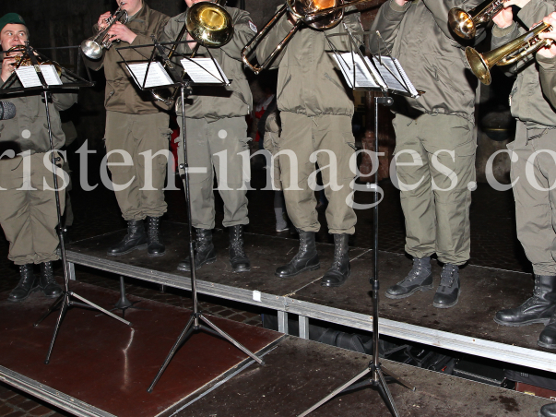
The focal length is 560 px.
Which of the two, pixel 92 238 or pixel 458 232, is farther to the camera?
pixel 92 238

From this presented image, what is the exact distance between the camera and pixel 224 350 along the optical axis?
386cm

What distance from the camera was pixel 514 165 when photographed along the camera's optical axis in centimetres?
356

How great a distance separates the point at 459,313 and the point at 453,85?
1.51m

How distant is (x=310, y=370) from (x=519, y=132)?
6.55 feet

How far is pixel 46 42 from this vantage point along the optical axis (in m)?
18.1

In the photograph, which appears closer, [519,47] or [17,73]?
[519,47]

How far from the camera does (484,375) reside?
13.2 feet

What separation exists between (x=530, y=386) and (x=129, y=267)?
3.35 meters

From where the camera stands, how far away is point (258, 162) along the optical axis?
35.1 feet

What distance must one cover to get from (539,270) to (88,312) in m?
3.45

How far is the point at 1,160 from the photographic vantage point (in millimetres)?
4776

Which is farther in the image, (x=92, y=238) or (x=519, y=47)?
(x=92, y=238)

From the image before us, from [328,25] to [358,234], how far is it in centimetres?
430

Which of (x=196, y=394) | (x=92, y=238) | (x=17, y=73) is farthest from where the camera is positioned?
(x=92, y=238)

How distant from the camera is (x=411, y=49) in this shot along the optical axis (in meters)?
3.78

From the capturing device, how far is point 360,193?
10616 mm

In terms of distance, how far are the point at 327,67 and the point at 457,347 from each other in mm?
2175

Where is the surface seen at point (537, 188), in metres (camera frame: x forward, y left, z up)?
(3.45, -1.61, 0.13)

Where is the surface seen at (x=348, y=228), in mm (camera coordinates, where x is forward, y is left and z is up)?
(4436, -558, -153)

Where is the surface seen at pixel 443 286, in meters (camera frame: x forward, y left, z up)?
(3.90, -1.15, -0.54)

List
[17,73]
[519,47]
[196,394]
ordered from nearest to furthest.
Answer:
[519,47], [196,394], [17,73]

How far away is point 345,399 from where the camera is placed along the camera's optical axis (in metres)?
3.20
